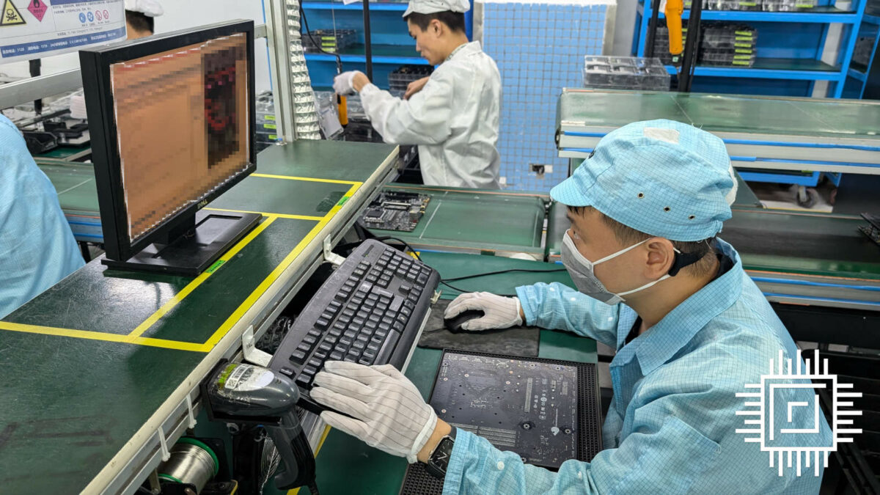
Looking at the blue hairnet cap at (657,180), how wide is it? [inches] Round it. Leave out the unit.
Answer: 6
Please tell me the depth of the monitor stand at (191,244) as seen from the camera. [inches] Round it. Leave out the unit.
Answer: 48
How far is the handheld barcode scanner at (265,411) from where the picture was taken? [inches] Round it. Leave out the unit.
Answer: 37
